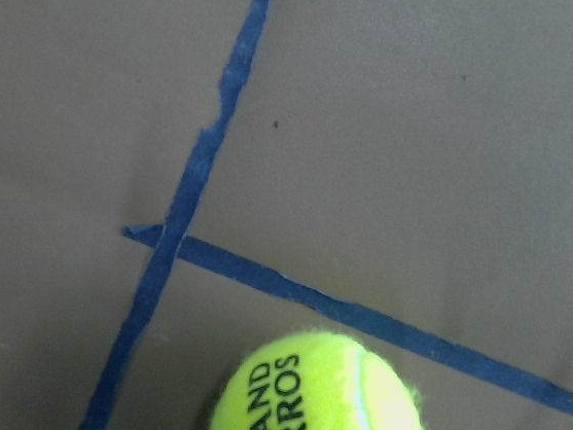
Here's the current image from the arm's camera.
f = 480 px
Pixel (x=382, y=313) or the ball near (x=318, y=396): which one is nearer the camera? the ball near (x=318, y=396)
How far apart are the ball near (x=318, y=396) and pixel (x=382, y=313) in real space, point to point? 6.2 cm
which one is more distant pixel (x=316, y=397) or pixel (x=34, y=202) pixel (x=34, y=202)
